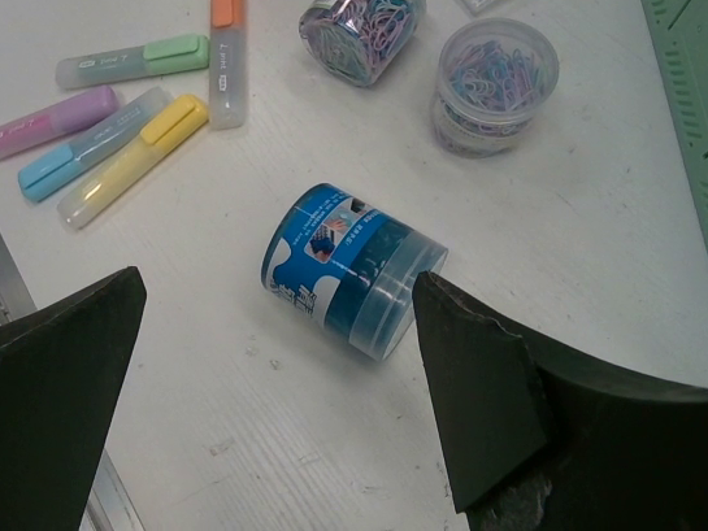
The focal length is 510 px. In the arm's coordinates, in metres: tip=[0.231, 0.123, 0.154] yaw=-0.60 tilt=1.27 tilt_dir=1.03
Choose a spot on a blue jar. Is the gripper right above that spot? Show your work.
Blue jar: pixel (343, 261)
Going straight down, the gripper lands at: (335, 351)
Offset right in the picture ~ 0.013 m
Offset up in the picture ~ 0.029 m
Picture right, in the arm's axes = (cos(yaw), sin(yaw)) = (cos(-0.60), sin(-0.60)) = (0.825, -0.565)
Picture up, in the arm's axes = (-sin(yaw), cos(yaw)) = (0.565, 0.825)
Move = offset right * picture right + offset up * picture up = 0.013 * (0.825, -0.565) + 0.029 * (0.565, 0.825) = (0.027, 0.017) m
Goal = tip + move = (0.231, 0.123) + (0.027, 0.017) = (0.258, 0.140) m
Distance to move = sqrt(0.027**2 + 0.017**2) = 0.032 m
Lined up (within 0.02 m)? 0.032 >= 0.02, so no
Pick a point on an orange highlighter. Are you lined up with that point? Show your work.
Orange highlighter: pixel (227, 57)
Going straight down, the gripper lands at: (335, 351)
Offset right in the picture ~ -0.067 m
Offset up in the picture ~ 0.193 m
Picture right, in the arm's axes = (cos(yaw), sin(yaw)) = (cos(-0.60), sin(-0.60)) = (0.825, -0.565)
Picture up, in the arm's axes = (-sin(yaw), cos(yaw)) = (0.565, 0.825)
Move = offset right * picture right + offset up * picture up = -0.067 * (0.825, -0.565) + 0.193 * (0.565, 0.825) = (0.054, 0.197) m
Goal = tip + move = (0.231, 0.123) + (0.054, 0.197) = (0.285, 0.320) m
Distance to move = sqrt(0.054**2 + 0.197**2) = 0.204 m
Lined up (within 0.02 m)? 0.204 >= 0.02, so no
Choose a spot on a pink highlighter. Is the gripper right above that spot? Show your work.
Pink highlighter: pixel (83, 109)
Going straight down, the gripper lands at: (335, 351)
Offset right in the picture ~ -0.169 m
Offset up in the picture ~ 0.163 m
Picture right, in the arm's axes = (cos(yaw), sin(yaw)) = (cos(-0.60), sin(-0.60)) = (0.825, -0.565)
Picture up, in the arm's axes = (-sin(yaw), cos(yaw)) = (0.565, 0.825)
Move = offset right * picture right + offset up * picture up = -0.169 * (0.825, -0.565) + 0.163 * (0.565, 0.825) = (-0.047, 0.230) m
Goal = tip + move = (0.231, 0.123) + (-0.047, 0.230) = (0.184, 0.353) m
Distance to move = sqrt((-0.047)**2 + 0.230**2) = 0.235 m
Lined up (within 0.02 m)? 0.235 >= 0.02, so no
